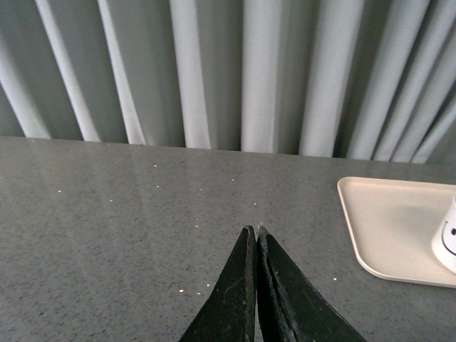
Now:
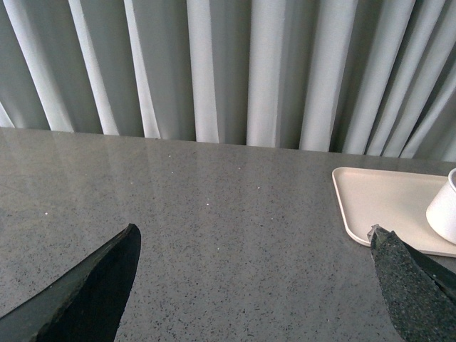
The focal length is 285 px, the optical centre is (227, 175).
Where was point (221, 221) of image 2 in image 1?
[211, 248]
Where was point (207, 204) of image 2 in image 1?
[196, 226]
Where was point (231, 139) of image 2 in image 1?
[224, 142]
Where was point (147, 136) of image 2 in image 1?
[131, 142]
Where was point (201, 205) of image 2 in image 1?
[190, 228]
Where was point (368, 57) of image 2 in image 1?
[377, 52]
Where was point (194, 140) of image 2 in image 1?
[183, 146]
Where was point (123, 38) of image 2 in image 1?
[98, 33]
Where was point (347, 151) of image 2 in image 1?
[352, 156]
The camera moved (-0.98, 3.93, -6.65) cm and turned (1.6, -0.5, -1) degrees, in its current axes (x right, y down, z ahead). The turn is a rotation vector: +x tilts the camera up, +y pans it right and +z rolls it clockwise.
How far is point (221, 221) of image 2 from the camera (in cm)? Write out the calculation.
In image 1: (211, 248)
Lens distortion: small
With the camera's turn undone = (211, 248) rotated by (-1.6, 0.5, 1) degrees = (212, 256)
Parallax in y = 256 - 221 = 35 px
Pixels from centre = 256 - 175 = 81 px
Depth = (focal length · move down - pixels from centre · move ahead) / parallax = (285 · 3.93 - 81 · (-6.65)) / 35 = (1120.05 - (-538.65)) / 35 = 1658.7 / 35 = 47.4 cm
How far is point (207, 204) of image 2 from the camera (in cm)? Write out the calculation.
In image 1: (196, 226)
Lens distortion: small
With the camera's turn undone = (196, 226) rotated by (-1.6, 0.5, 1) degrees = (197, 234)
Parallax in y = 234 - 204 = 30 px
Pixels from centre = 234 - 175 = 59 px
Depth = (focal length · move down - pixels from centre · move ahead) / parallax = (285 · 3.93 - 59 · (-6.65)) / 30 = (1120.05 - (-392.35)) / 30 = 1512.4 / 30 = 50.4 cm
